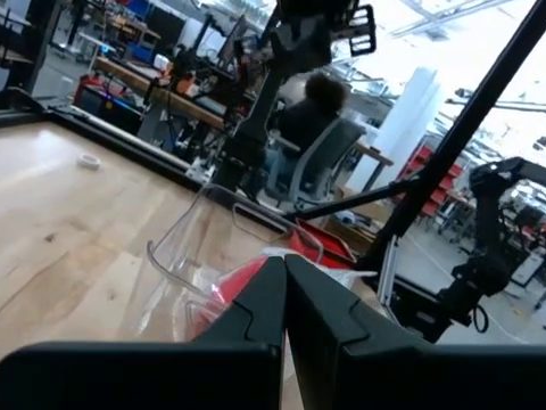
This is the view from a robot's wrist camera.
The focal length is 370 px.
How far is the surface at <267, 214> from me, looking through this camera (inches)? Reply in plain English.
Close to 30.1 inches.
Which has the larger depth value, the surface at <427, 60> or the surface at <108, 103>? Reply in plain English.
It's the surface at <427, 60>.
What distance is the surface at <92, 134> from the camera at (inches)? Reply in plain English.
It's roughly 27.6 inches from the lens.
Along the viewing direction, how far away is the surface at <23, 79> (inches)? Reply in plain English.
It's 62.8 inches away.
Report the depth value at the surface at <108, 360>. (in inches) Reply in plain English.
I'd say 1.3 inches.
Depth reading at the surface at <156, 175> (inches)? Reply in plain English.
It's 27.8 inches away.
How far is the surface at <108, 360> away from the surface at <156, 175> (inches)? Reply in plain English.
Roughly 27.9 inches.
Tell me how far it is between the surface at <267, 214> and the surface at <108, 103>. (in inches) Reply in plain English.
Just about 76.3 inches.
